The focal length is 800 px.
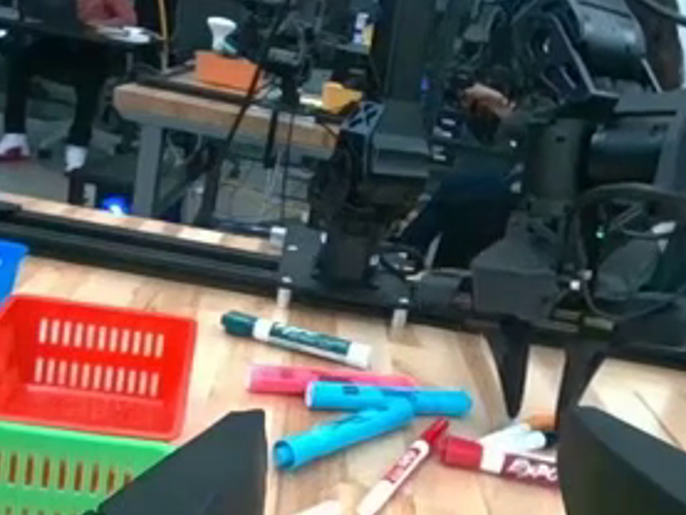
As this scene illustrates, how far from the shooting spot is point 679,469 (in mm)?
83

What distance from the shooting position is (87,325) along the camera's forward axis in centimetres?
49.6

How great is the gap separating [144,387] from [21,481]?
16.1 cm

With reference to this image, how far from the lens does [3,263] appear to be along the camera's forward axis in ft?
1.836

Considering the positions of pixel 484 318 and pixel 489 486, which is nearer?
pixel 489 486

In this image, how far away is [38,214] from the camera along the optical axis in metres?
0.787

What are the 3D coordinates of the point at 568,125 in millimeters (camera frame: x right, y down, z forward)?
(143, -83, 513)

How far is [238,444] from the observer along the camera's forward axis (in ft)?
0.299

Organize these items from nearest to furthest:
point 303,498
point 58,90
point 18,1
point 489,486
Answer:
1. point 303,498
2. point 489,486
3. point 18,1
4. point 58,90

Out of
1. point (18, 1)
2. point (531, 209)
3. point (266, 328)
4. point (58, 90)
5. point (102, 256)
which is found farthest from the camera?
point (58, 90)

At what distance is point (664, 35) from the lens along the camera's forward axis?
0.591m

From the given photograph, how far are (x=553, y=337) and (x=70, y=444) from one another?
19.69 inches

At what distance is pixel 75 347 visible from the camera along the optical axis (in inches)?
19.58

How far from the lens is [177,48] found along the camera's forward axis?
10.750ft

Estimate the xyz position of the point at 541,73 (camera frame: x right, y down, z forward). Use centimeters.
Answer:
(12.6, -11.7, 51.8)

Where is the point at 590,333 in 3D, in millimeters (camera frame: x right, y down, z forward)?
(160, 49, 515)

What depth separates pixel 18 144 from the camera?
3798 millimetres

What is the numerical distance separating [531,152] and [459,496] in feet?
0.741

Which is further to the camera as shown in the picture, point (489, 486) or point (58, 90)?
point (58, 90)

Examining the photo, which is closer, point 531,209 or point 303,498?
point 303,498

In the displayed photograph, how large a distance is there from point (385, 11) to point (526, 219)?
0.255m

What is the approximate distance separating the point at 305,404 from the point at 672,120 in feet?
0.961
